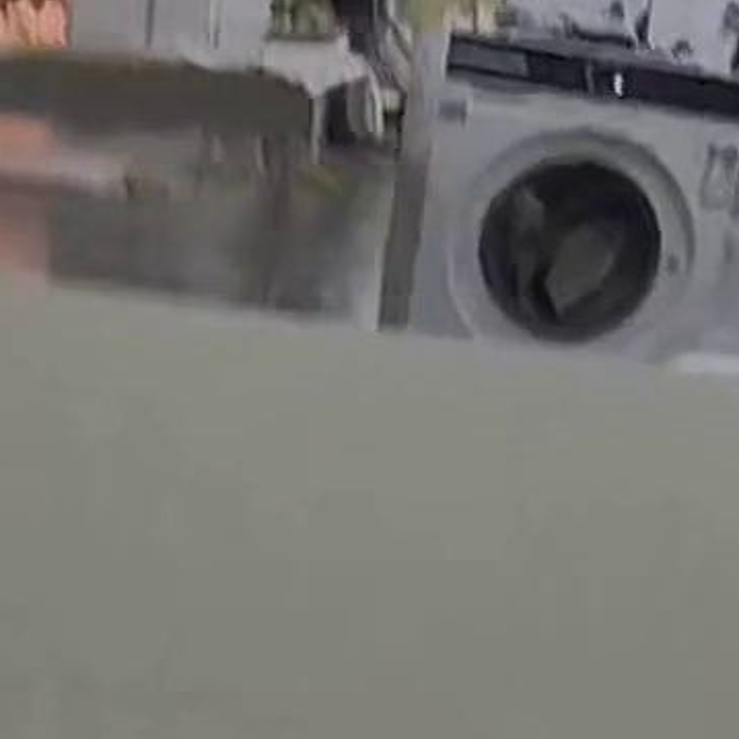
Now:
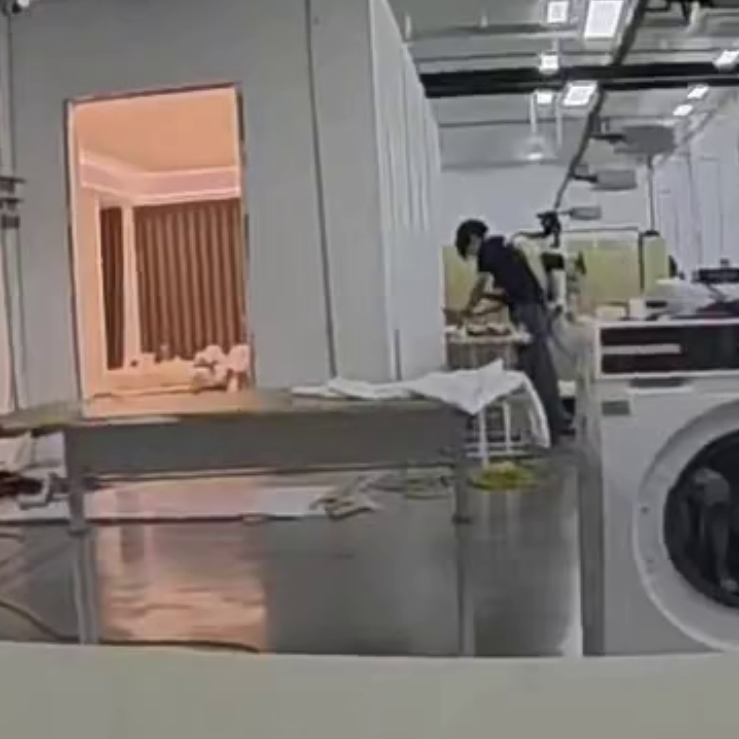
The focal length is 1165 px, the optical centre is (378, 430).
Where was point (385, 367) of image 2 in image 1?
[212, 46]
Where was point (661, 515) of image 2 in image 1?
[479, 228]
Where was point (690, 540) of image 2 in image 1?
[500, 260]
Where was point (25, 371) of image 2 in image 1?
out of view
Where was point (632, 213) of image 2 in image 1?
out of view
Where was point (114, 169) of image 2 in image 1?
out of view
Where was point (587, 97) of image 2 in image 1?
out of view
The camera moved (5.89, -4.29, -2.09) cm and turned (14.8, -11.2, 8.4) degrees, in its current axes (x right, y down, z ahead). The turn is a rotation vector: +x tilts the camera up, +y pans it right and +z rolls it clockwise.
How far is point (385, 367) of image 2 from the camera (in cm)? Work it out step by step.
Same point in image 1: (212, 46)
Lens distortion: too large to triangulate
Estimated depth ~ 705.0 cm
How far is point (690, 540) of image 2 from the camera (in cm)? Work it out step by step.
Same point in image 1: (500, 260)
Lens distortion: too large to triangulate
Estimated depth ~ 218.0 cm
